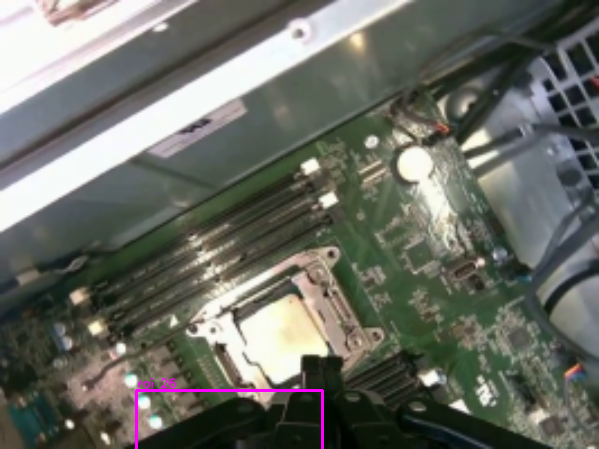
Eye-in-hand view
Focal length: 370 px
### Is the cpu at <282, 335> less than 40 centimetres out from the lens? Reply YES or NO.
YES

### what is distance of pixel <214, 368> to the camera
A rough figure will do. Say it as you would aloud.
twenty-two centimetres

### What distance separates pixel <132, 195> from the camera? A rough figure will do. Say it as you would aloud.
fourteen centimetres

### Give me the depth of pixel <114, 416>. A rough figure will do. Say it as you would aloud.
twenty-two centimetres

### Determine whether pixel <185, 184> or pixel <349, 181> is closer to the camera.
pixel <185, 184>

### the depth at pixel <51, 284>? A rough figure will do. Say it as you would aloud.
twenty-two centimetres

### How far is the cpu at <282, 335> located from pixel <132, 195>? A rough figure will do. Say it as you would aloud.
twelve centimetres

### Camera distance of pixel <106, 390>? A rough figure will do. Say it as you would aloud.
twenty-two centimetres

